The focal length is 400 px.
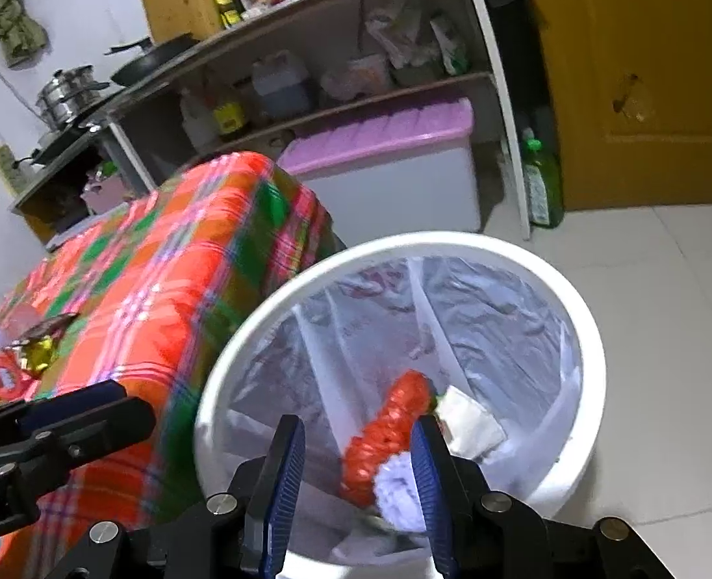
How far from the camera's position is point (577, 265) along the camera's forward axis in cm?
86.3

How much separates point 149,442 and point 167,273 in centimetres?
15.7

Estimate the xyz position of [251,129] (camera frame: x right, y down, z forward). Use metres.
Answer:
(-0.352, -0.548, 1.251)

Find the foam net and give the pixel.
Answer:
[400,492]

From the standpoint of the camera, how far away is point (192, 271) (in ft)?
0.99

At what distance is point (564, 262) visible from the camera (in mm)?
888

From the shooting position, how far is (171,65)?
79.3cm

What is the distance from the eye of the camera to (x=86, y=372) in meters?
0.25

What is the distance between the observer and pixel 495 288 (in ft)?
0.91

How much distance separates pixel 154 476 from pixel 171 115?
53.38 inches

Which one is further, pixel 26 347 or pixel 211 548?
pixel 26 347

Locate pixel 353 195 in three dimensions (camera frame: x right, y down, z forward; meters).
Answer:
(-0.008, -0.249, 1.037)

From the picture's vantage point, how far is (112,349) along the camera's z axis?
0.822ft

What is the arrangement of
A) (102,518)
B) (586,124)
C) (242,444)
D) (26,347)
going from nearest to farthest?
1. (102,518)
2. (242,444)
3. (26,347)
4. (586,124)

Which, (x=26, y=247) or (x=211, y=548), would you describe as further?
(x=26, y=247)

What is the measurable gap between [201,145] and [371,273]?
120.9cm

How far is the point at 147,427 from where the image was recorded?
0.14 metres

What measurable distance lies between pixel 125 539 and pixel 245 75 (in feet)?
4.51

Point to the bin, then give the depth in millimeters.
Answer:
[584, 346], 177 millimeters
